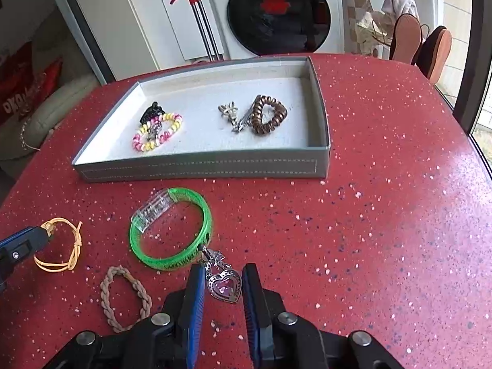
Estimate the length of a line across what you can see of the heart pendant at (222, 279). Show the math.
True size ≈ 2.9 cm
Edge pixels: (216, 251), (228, 302)
Apparent size = √((228 - 216)² + (302 - 251)²) = 52 px
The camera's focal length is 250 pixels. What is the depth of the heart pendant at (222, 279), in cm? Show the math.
Depth = focal length · true size / apparent size = 250 · 2.9 / 52 = 13.9 cm
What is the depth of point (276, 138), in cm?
24.6
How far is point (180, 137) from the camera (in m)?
0.29
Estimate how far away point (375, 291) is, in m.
0.14
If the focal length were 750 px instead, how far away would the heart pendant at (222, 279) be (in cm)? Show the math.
Depth = focal length · true size / apparent size = 750 · 2.9 / 52 = 41.8 cm
